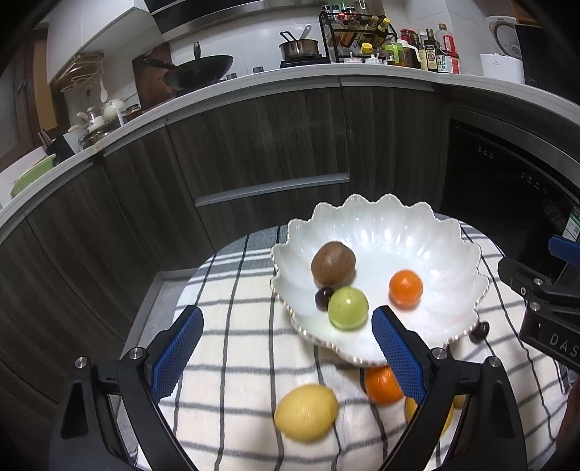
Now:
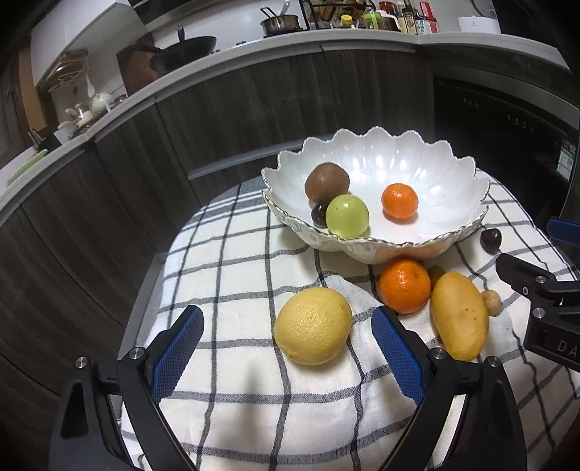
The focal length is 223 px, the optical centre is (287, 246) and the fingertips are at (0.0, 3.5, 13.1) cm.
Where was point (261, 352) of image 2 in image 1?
[262, 422]
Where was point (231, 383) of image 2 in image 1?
[236, 442]
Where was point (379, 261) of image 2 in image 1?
[368, 364]
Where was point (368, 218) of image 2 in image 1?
[367, 312]
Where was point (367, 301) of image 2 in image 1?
[353, 392]
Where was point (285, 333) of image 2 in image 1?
[283, 424]
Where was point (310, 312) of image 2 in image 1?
[304, 414]
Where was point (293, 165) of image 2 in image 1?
[302, 235]
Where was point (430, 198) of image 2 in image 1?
[431, 278]
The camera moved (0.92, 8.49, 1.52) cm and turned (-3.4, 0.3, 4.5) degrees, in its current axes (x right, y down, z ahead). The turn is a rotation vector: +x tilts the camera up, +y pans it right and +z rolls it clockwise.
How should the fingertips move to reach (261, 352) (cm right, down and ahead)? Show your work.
In image 1: (262, 422)
Lens distortion: too large to triangulate
Estimated depth ~ 17.6 cm
Right of the camera ~ -2.2 cm
Down from the camera ~ 9.1 cm
From the fingertips = (right, down, depth) - fingertips = (-2.2, 9.1, 17.6) - (0.0, 3.5, 13.1) = (-2.2, 5.6, 4.5) cm
Would the fingertips close on that exact spot? no
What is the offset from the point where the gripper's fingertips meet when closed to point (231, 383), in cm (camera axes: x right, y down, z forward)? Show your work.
In image 1: (236, 442)
Lens distortion: too large to triangulate
Estimated depth ~ 15.8 cm
Right of the camera ~ -4.7 cm
Down from the camera ~ 11.5 cm
From the fingertips = (right, down, depth) - fingertips = (-4.7, 11.5, 15.8) - (0.0, 3.5, 13.1) = (-4.7, 8.0, 2.7) cm
Would the fingertips close on that exact spot? no
